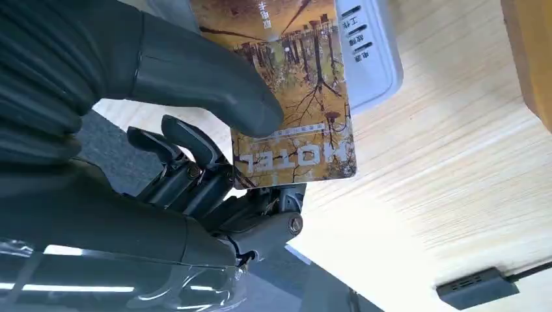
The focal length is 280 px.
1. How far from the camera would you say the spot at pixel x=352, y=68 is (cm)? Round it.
Approximately 11 centimetres.
